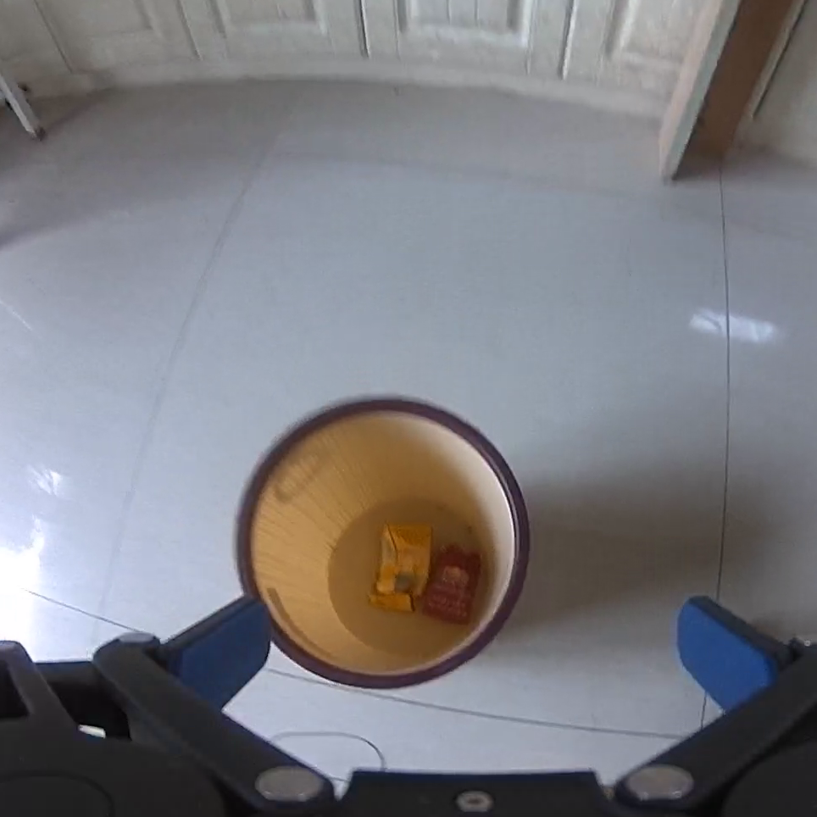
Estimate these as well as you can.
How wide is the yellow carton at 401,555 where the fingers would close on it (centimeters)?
around 6.2 centimeters
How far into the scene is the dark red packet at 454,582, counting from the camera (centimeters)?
around 69.5 centimeters
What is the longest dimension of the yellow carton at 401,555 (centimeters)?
around 10.0 centimeters
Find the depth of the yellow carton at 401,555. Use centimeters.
around 70.6 centimeters
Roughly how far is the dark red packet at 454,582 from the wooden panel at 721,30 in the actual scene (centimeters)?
around 77.2 centimeters
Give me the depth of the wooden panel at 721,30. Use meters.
around 0.642 meters
